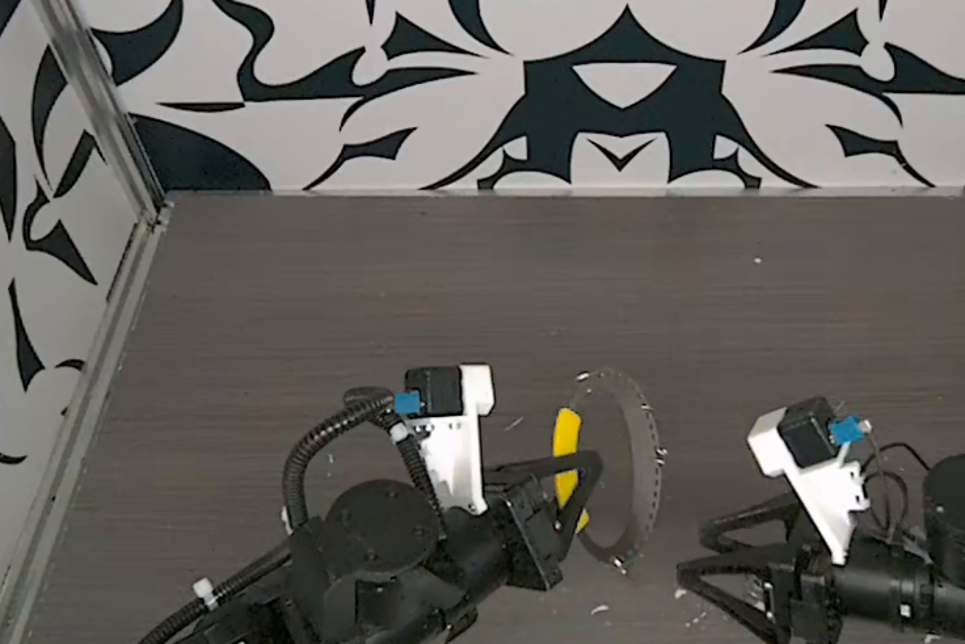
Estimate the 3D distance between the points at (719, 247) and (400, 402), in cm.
70.3
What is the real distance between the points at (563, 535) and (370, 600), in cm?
16.0
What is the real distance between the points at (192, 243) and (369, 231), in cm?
22.6
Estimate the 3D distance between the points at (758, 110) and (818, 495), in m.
0.695
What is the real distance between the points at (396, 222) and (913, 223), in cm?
64.8
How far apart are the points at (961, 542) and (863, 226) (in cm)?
75.7
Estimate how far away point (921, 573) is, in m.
0.571
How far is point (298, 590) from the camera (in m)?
0.518
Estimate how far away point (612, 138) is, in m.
1.213
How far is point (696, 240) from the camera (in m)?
1.244
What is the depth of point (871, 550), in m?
0.590
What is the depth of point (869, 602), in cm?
58.1
